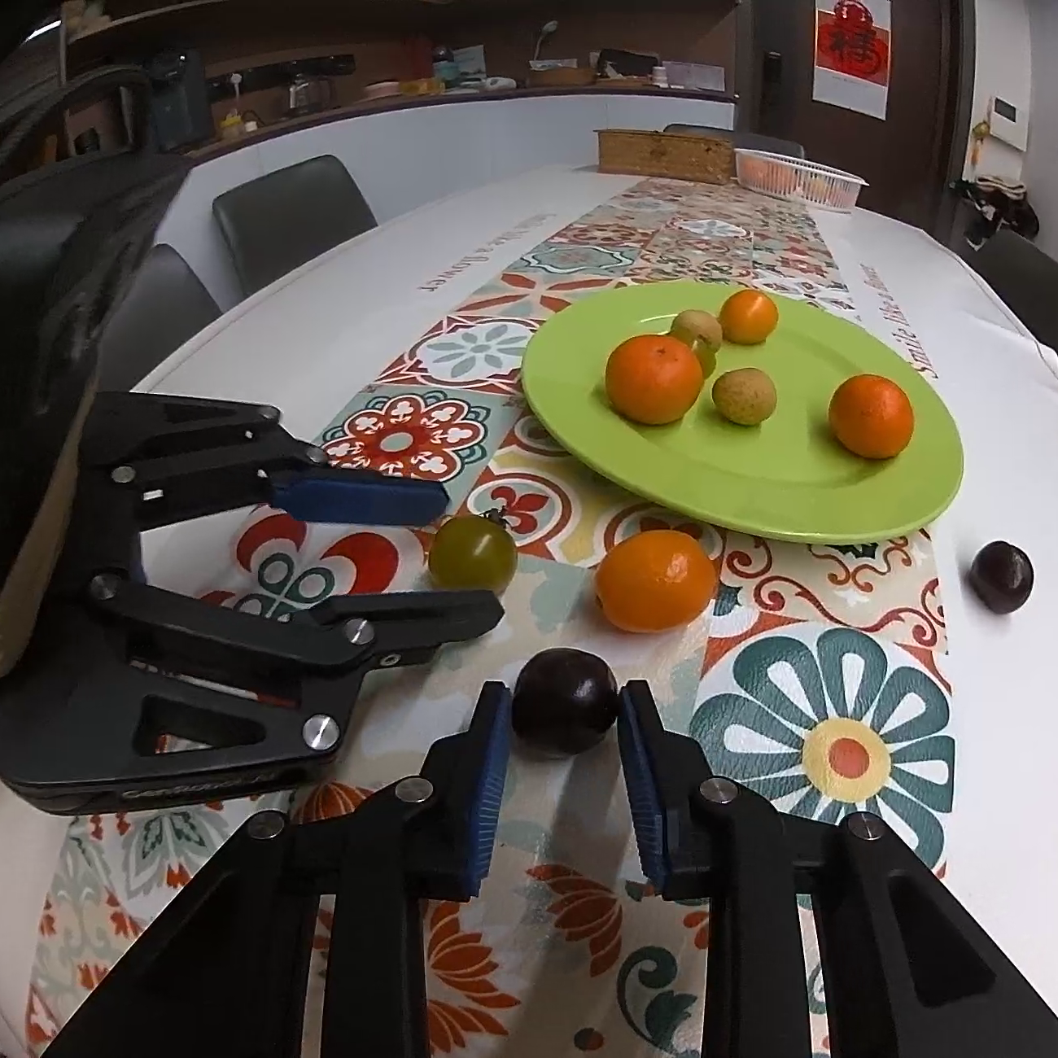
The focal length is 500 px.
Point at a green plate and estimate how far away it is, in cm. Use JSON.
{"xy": [781, 479], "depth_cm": 18.6}
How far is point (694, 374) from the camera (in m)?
0.19
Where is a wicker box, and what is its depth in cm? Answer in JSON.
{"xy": [631, 152], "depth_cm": 71.7}
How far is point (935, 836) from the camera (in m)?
0.10
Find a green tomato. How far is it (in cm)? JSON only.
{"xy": [474, 553], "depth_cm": 14.8}
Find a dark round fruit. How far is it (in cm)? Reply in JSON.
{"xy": [564, 696], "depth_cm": 11.4}
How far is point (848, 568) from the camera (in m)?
0.17
